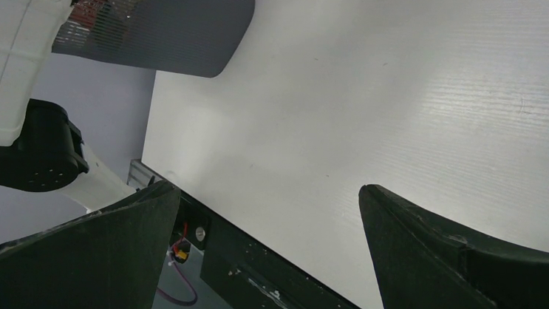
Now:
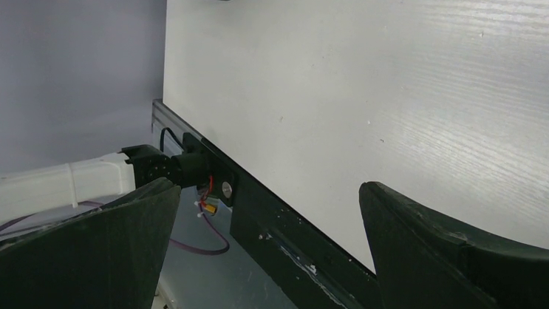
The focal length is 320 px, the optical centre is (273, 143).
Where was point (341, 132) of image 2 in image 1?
[297, 173]
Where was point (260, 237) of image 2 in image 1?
[230, 273]
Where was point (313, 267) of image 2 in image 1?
[277, 293]
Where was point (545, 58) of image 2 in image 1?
[416, 115]
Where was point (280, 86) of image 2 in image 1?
[251, 141]
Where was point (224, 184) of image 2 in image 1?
[198, 229]
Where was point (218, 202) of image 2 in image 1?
[190, 247]
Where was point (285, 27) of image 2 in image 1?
[256, 97]
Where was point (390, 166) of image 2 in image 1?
[334, 194]
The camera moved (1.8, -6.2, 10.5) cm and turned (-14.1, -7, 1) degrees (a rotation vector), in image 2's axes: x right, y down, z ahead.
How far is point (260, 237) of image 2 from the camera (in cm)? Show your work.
Same point in image 1: (230, 273)
Lens distortion: small
Without the rotation = (230, 273) rotated by (14.1, 7, -1) degrees = (272, 188)
Shift in y = 188 − 237 = -49 px
Pixels from centre = 188 − 143 = 45 px
Depth = (focal length × move down − pixels from centre × move ahead) ÷ shift = (320 × (-6.2) − 45 × 10.5) ÷ (-49) = (-1984 − 472.5) ÷ (-49) = -2456.5 ÷ (-49) = 50.1 cm
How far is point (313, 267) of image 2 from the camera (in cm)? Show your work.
Same point in image 1: (277, 293)
Lens distortion: small
Without the rotation = (277, 293) rotated by (14.1, 7, -1) degrees = (316, 206)
Shift in y = 206 − 267 = -61 px
Pixels from centre = 206 − 143 = 63 px
Depth = (focal length × move down − pixels from centre × move ahead) ÷ shift = (320 × (-6.2) − 63 × 10.5) ÷ (-61) = (-1984 − 661.5) ÷ (-61) = -2645.5 ÷ (-61) = 43.4 cm
